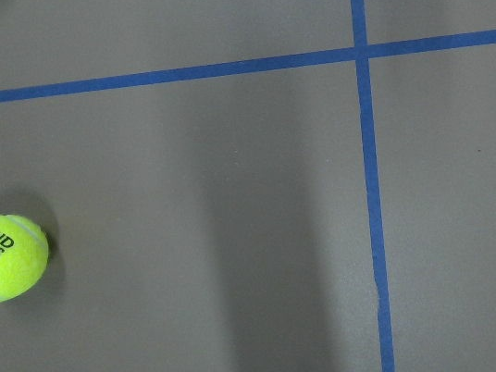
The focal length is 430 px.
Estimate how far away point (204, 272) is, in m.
0.36
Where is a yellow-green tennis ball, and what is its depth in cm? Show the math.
Position in the image: (23, 241)
Opposite edges: (24, 217), (24, 291)
Size in pixels = 291 − 217 = 74 px
Real size ≈ 5.9 cm
Distance from the camera = focal length × real size ÷ size in pixels = 430 × 5.9 ÷ 74 = 34.3 cm
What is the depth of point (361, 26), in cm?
33.0
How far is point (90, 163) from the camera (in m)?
0.37
